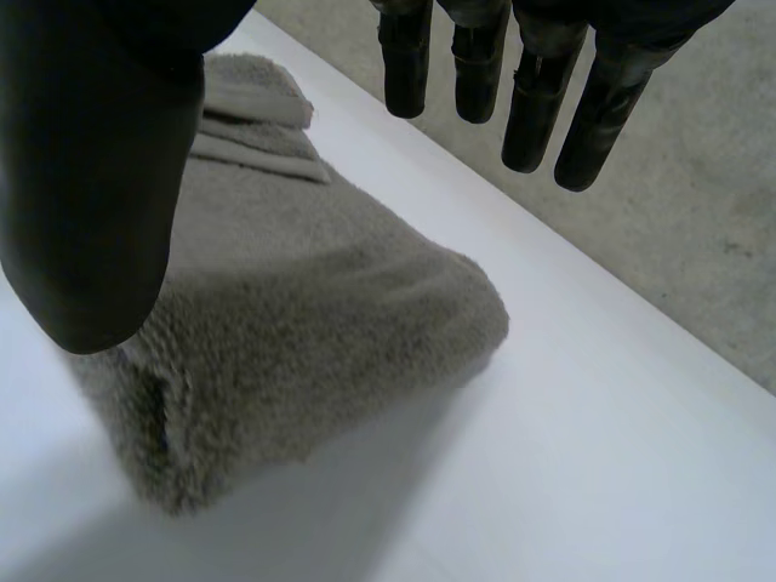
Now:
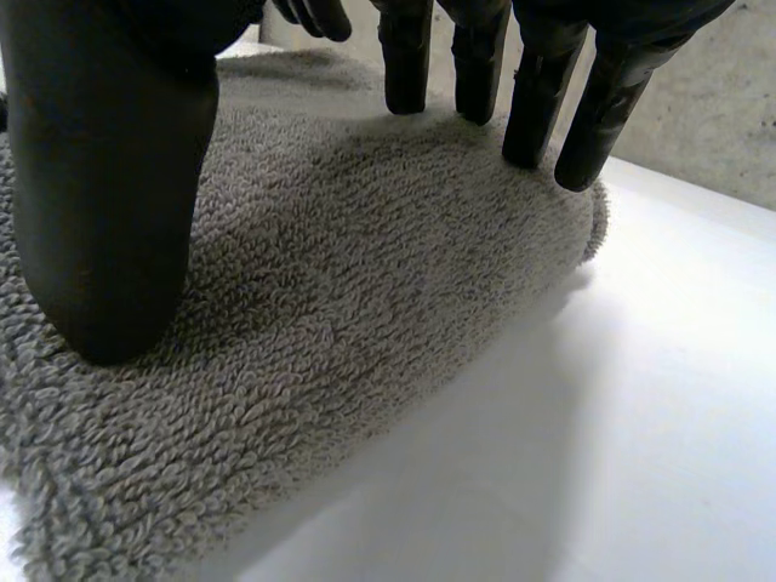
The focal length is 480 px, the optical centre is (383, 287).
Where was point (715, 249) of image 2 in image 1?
[496, 248]
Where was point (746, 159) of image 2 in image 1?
[550, 189]
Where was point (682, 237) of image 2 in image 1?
[476, 233]
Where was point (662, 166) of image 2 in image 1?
[495, 179]
